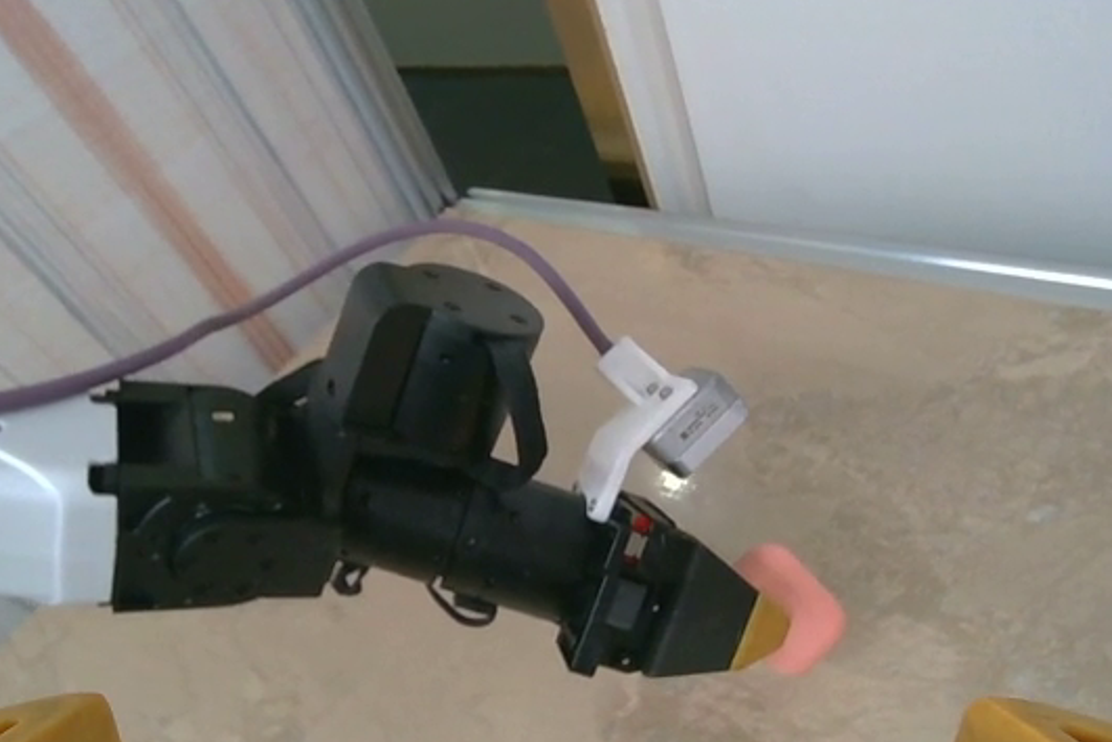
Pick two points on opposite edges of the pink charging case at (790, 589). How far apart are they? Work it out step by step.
True size ≈ 5.7 cm
Opposite edges: (776, 546), (815, 664)
Size in pixels = √((815 - 776)² + (664 - 546)²) = 124 px
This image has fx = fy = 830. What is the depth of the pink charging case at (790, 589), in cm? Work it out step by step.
Distance from the camera = focal length × true size / size in pixels = 830 × 5.7 / 124 = 38.2 cm
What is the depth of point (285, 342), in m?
0.868
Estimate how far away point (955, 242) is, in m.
0.651
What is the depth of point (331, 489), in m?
0.303
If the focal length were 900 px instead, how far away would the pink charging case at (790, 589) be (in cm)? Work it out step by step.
Distance from the camera = focal length × true size / size in pixels = 900 × 5.7 / 124 = 41.4 cm
